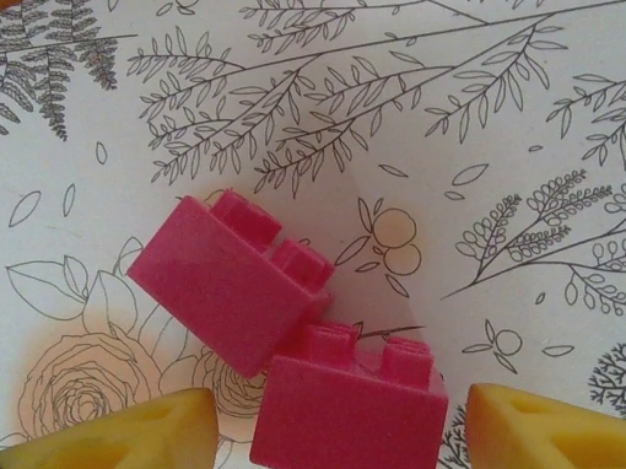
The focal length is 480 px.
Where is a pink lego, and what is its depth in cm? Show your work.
Pixel: (350, 418)
Edges: (265, 391), (442, 431)
Apparent span = sqrt((442 - 265)^2 + (431 - 391)^2) = 181 px
True span ≈ 3.1 cm
Distance = focal length * true span / apparent span = 480 * 3.1 / 181 = 8.2 cm
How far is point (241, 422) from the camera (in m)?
0.115
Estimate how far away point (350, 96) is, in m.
0.121
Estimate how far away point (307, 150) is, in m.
0.121
